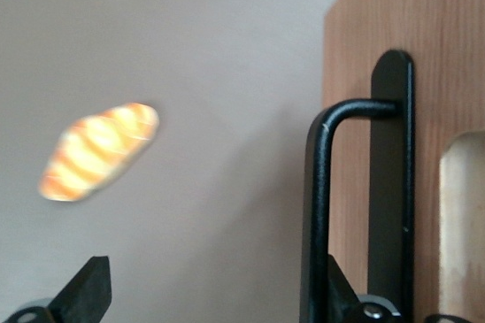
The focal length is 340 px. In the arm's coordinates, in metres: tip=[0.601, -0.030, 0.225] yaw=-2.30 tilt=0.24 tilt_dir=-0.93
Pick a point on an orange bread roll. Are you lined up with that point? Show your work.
Orange bread roll: pixel (100, 151)
Spot straight below the gripper: (213, 196)
Gap right in the picture ≈ -0.112 m
Gap up in the picture ≈ 0.050 m
Picture right, in the arm's axes = (cos(yaw), sin(yaw)) = (cos(-2.30), sin(-2.30)) = (-0.666, -0.746)
Picture up, in the arm's axes = (-sin(yaw), cos(yaw)) = (0.746, -0.666)
Move = gap right · picture right + gap up · picture up = -0.112 · (-0.666, -0.746) + 0.050 · (0.746, -0.666) = (0.112, 0.050) m
Target = tip + move = (0.601, -0.030) + (0.112, 0.050) = (0.713, 0.020) m
Distance to move = √(0.112² + 0.050²) = 0.123 m
Lined up (within 0.02 m)? 0.123 ≥ 0.02, so no
